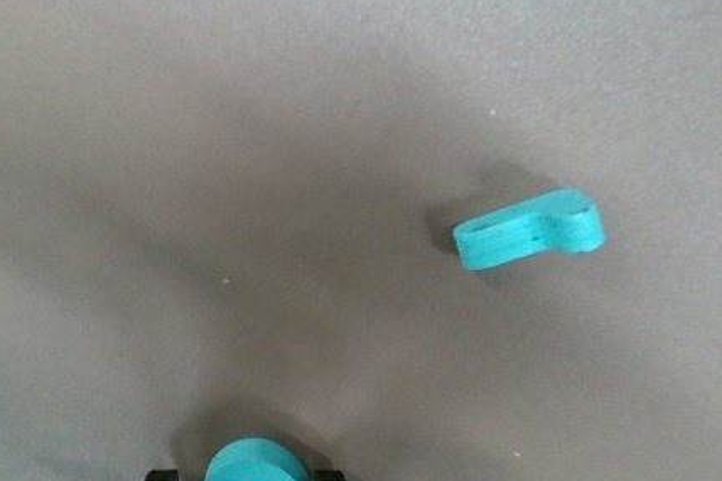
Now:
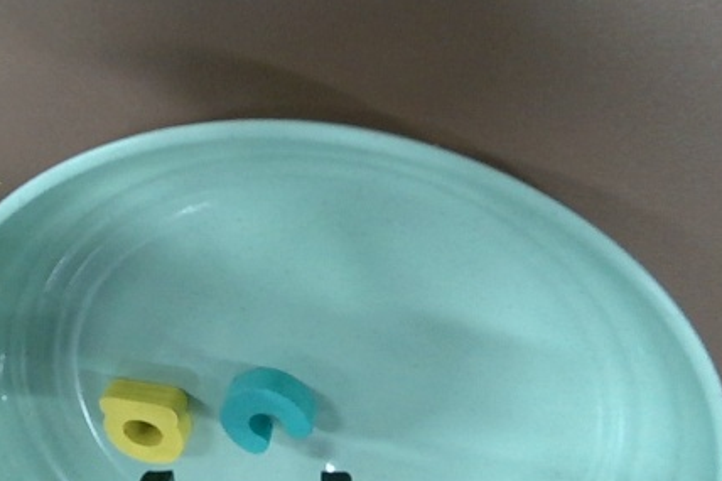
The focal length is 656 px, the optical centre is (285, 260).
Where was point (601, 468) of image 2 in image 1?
out of view
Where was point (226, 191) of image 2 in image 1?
out of view
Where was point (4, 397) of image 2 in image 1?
out of view
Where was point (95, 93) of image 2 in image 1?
out of view
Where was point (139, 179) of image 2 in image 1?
out of view
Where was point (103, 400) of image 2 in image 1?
out of view
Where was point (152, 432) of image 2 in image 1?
out of view
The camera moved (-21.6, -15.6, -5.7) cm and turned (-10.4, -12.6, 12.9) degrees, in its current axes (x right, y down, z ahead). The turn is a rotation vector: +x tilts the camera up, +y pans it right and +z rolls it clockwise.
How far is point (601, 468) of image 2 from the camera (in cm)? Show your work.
Same point in image 1: out of view, so can't triangulate
Depth ~ 16.8 cm
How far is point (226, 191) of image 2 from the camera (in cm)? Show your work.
Same point in image 1: out of view, so can't triangulate
Depth ~ 14.7 cm
